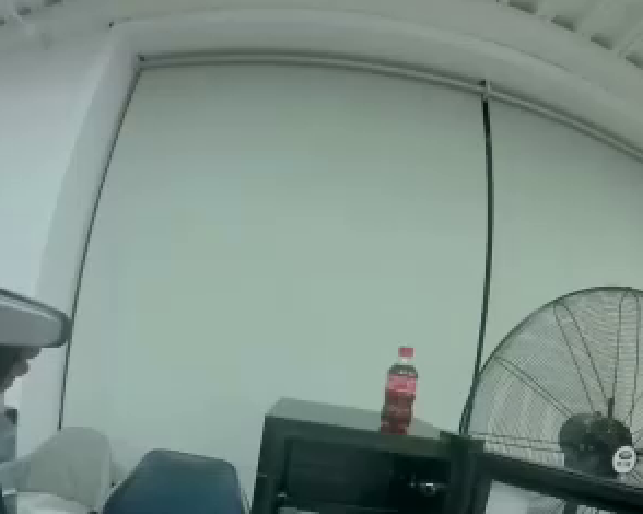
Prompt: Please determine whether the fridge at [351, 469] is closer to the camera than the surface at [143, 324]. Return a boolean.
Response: true

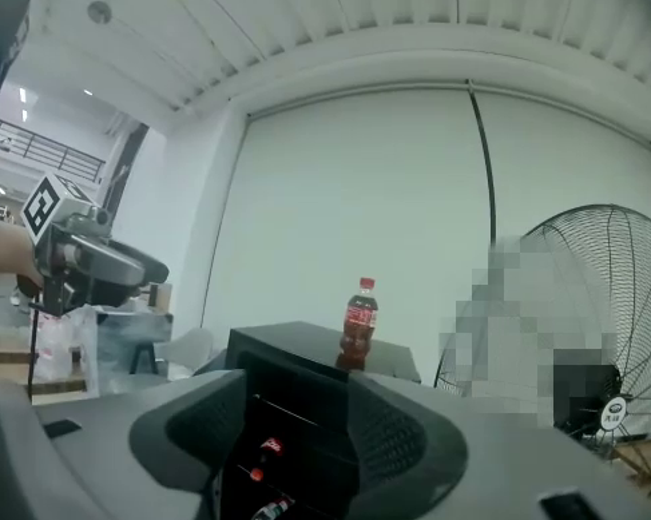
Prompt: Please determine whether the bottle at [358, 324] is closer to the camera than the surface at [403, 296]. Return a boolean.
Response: true

